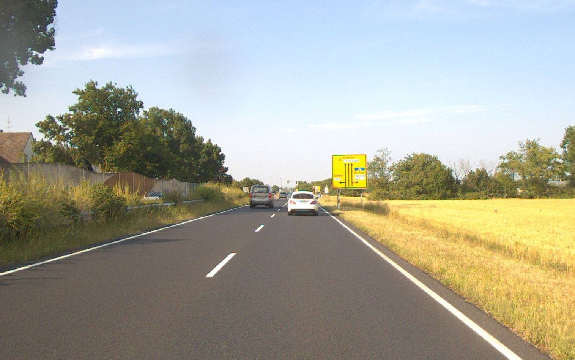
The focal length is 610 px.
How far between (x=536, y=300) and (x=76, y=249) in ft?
38.0

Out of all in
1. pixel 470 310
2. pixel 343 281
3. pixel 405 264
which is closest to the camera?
pixel 470 310

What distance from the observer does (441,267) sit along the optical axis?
1200 cm

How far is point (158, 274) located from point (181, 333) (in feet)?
15.8

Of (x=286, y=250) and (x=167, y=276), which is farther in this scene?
(x=286, y=250)

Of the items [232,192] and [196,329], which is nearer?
[196,329]

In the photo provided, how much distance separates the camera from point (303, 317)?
744 cm

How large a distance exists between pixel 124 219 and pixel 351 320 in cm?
1880

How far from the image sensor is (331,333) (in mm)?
6621

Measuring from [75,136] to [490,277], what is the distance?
195 feet

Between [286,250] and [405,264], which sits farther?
[286,250]

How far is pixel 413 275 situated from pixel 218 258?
4.74 metres

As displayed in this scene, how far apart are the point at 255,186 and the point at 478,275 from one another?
39556 millimetres

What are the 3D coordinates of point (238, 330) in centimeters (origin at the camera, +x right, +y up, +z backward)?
(-54, -157, -671)

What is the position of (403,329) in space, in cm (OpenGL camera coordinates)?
(131, -160, -681)

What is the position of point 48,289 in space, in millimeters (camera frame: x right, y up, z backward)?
(-3660, -1602, -9540)

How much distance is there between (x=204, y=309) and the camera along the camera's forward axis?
25.8ft

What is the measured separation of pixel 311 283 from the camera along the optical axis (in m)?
10.1

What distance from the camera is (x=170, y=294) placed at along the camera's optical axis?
9.04 m

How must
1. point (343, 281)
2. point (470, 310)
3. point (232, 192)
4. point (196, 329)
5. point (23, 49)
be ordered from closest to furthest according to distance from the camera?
point (196, 329)
point (470, 310)
point (343, 281)
point (23, 49)
point (232, 192)

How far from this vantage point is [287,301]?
8.47 metres

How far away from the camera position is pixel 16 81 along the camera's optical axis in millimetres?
39009

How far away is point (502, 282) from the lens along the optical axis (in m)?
10.3
